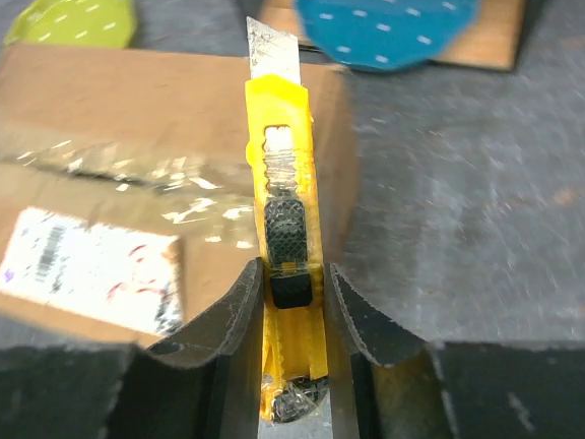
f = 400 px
Question: Tell me whether the blade located at (274,50) is closer to the camera than the point at (548,185). Reply YES or NO.
Answer: YES

Question: Where along the depth axis is the point at (52,8), counting from the camera (cm)? Leave out the unit.
Answer: 56.5

Question: Compare the depth of the point at (102,21) and the point at (63,105); which is closer to the camera?
Answer: point at (63,105)

Question: Which one is farther, camera-wise: the point at (184,59) or the point at (385,10)?
Answer: point at (385,10)

Question: depth of the point at (323,48)
I need it in cm. Leave out the unit.
Answer: 42.8

Question: How much is the distance from the blade located at (274,50) to the point at (102,21) (cm)? Leave out the unit.
Answer: 52.0

